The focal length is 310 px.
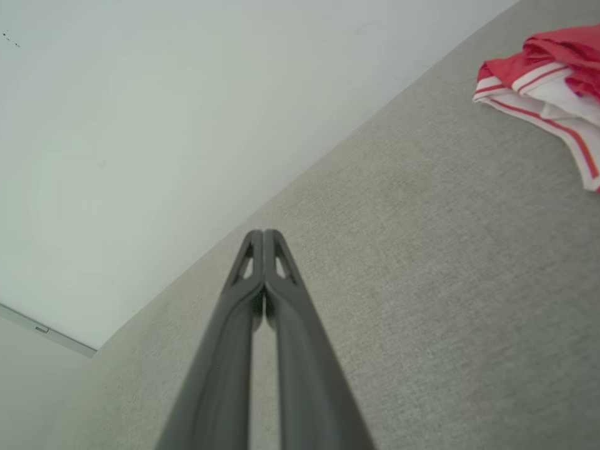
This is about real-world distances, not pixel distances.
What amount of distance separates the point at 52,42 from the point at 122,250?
48.5 cm

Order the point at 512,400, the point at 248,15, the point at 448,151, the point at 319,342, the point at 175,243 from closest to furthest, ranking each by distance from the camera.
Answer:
the point at 319,342, the point at 512,400, the point at 448,151, the point at 248,15, the point at 175,243

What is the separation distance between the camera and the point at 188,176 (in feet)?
2.154

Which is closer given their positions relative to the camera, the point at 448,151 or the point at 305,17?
the point at 448,151

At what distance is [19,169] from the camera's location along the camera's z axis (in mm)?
610

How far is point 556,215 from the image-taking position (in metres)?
0.190

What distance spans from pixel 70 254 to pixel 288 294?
91.8 cm

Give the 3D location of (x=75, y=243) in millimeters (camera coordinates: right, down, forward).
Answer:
(-589, 49, 732)

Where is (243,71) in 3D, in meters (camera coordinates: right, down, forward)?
(-0.105, -0.286, 0.554)

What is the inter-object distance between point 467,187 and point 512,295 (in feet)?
0.302

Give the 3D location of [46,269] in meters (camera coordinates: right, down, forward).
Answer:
(-0.719, 0.128, 0.774)

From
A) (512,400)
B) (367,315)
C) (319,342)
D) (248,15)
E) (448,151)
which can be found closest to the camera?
(319,342)

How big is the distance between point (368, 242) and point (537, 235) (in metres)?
0.113

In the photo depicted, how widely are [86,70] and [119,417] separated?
23.40 inches

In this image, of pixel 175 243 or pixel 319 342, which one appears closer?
pixel 319 342

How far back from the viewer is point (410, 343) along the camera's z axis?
7.73 inches

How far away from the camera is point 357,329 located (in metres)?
0.224

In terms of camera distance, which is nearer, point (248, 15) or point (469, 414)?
point (469, 414)

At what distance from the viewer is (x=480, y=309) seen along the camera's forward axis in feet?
0.606

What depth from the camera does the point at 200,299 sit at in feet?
1.380

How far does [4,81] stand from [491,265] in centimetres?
82.7

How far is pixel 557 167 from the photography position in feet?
0.680

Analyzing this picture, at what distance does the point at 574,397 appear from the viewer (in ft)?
0.460
